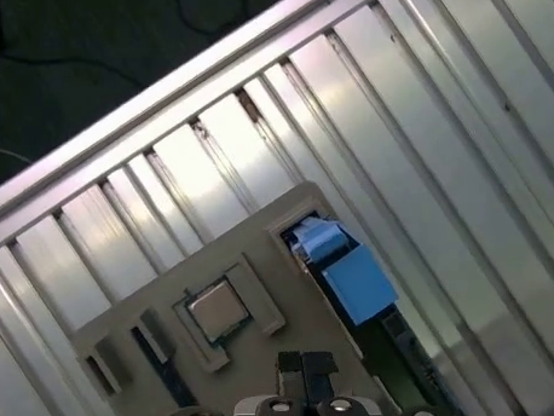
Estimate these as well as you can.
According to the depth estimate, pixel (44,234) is 0.348 m from the camera.
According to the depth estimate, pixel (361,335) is 0.197 m from the camera.
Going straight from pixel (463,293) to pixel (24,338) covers 0.323 m.
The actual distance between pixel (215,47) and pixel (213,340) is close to 0.209 m.
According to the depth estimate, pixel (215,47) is 0.348 m from the camera.
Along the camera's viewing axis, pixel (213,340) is 0.332 m out.
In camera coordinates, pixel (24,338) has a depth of 0.349 m.
